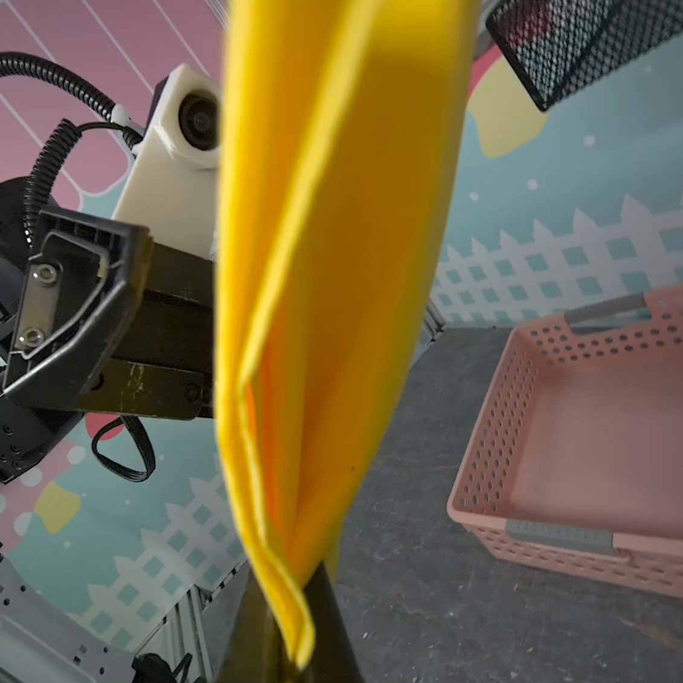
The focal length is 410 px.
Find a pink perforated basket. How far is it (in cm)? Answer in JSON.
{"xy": [599, 551], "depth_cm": 30.9}
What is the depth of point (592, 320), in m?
0.494
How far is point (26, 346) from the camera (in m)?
0.137
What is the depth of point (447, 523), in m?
0.509
